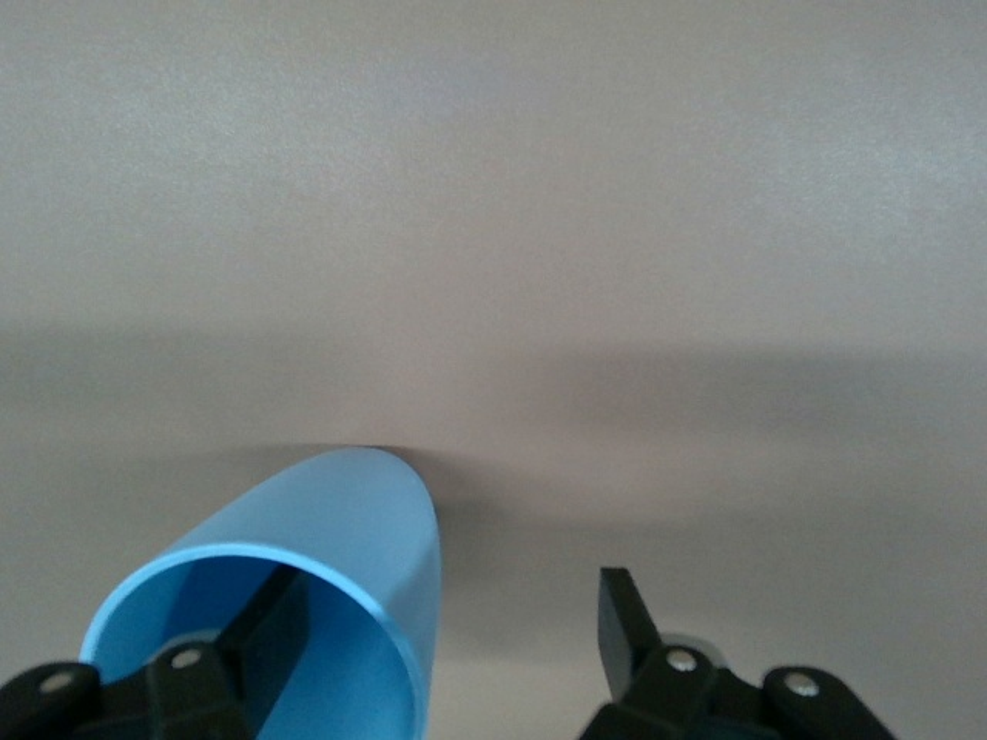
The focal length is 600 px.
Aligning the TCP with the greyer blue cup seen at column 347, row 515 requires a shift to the left.
